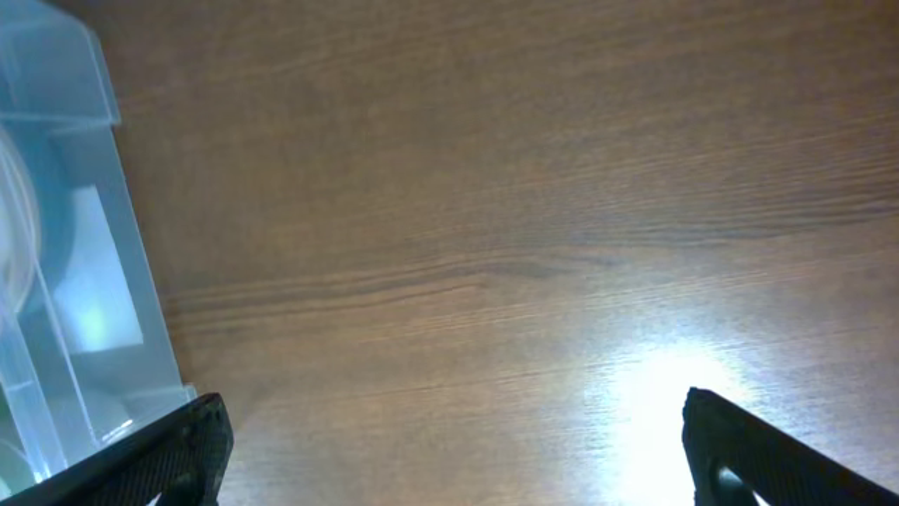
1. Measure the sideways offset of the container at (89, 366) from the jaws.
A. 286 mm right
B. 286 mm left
B.
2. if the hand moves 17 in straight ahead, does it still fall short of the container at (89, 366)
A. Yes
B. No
B.
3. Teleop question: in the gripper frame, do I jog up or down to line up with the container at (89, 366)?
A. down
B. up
A.
